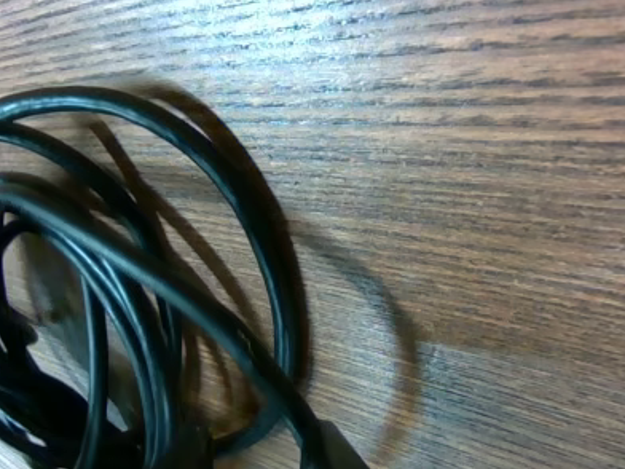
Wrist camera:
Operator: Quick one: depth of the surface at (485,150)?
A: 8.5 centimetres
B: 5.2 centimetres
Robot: A
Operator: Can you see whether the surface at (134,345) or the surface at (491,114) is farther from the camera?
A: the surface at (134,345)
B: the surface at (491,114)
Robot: A
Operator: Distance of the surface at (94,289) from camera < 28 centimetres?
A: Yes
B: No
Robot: A
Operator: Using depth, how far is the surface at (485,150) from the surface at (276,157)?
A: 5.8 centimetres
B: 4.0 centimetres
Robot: B
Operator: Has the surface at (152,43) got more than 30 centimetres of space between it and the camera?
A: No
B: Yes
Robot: A
